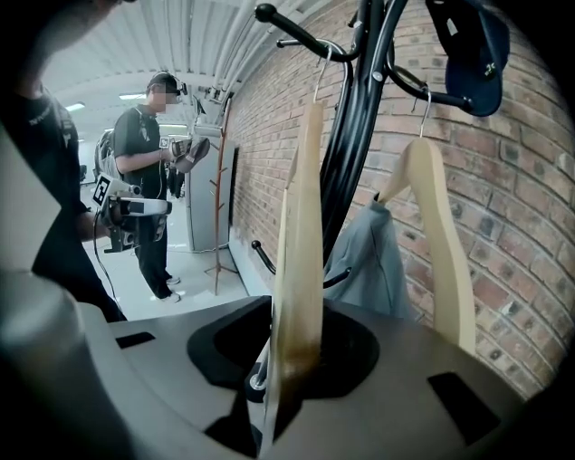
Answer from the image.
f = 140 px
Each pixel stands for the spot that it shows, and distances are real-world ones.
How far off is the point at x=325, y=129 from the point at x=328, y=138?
0.05 metres
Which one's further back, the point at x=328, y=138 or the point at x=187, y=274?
The point at x=187, y=274
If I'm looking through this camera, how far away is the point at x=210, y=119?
2.76 metres
